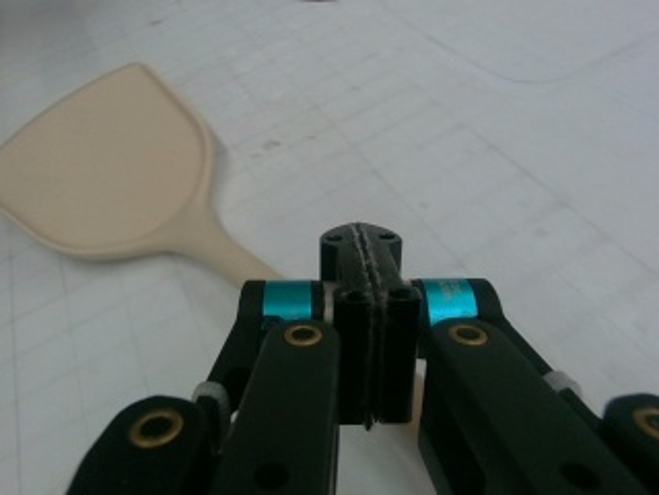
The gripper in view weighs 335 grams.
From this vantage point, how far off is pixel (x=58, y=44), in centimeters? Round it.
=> The distance from the camera to pixel (x=58, y=44) is 34cm.
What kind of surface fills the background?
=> A white surface with faint grid lines
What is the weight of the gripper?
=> 335 grams
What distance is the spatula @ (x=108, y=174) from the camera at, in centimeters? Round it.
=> The spatula @ (x=108, y=174) lies at roughly 22cm from the camera.
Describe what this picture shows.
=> A black gripper with shiny teal bands is in front of a beige spatula lying on a white surface with faint grid lines.
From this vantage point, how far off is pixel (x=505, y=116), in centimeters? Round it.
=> The distance from the camera to pixel (x=505, y=116) is 20cm.
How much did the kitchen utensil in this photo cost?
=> The photo doesn't show its price, so I can't tell.
